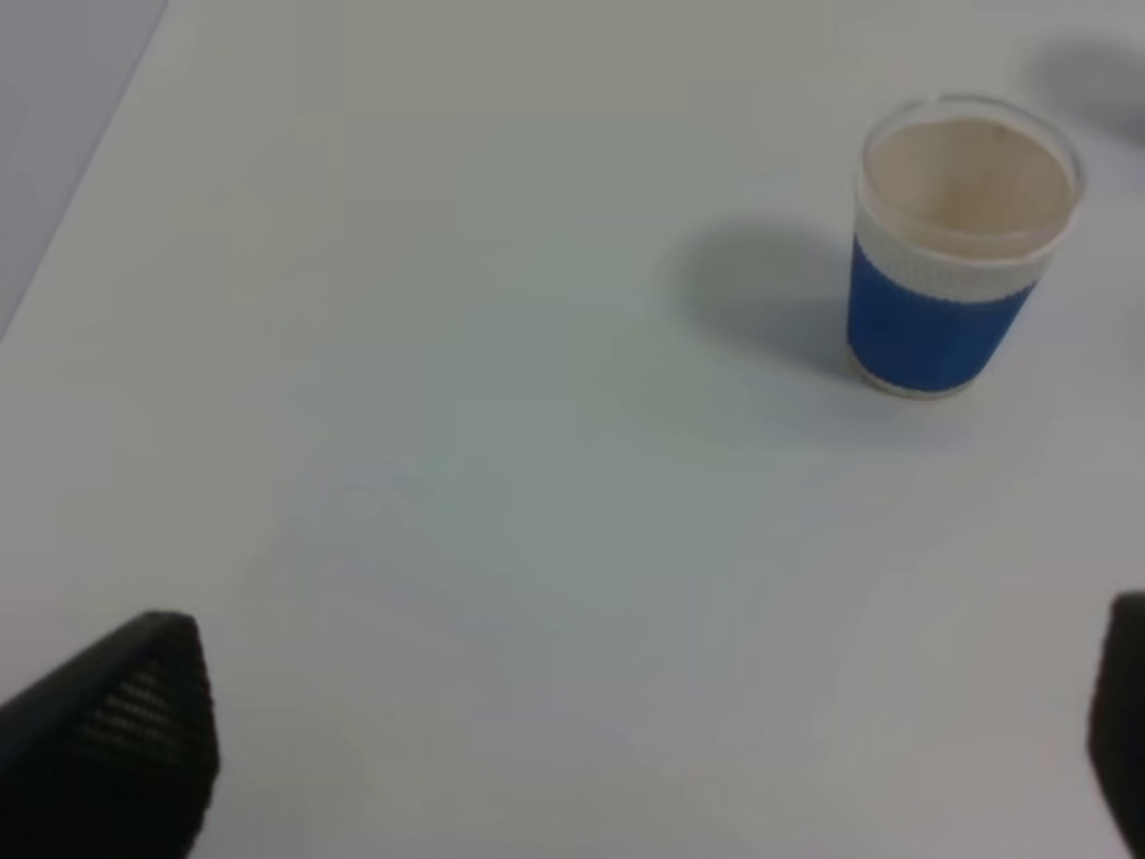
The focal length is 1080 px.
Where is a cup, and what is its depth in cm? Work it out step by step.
Position in the image: (972, 187)
Edges: (928, 397), (987, 99)
Apparent size = √((987 - 928)² + (397 - 99)²) = 304 px
Real size ≈ 11.4 cm
Depth = focal length × real size / apparent size = 1080 × 11.4 / 304 = 40.5 cm
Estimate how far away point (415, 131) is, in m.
0.543
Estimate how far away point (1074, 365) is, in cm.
43.7
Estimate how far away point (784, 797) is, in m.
0.332
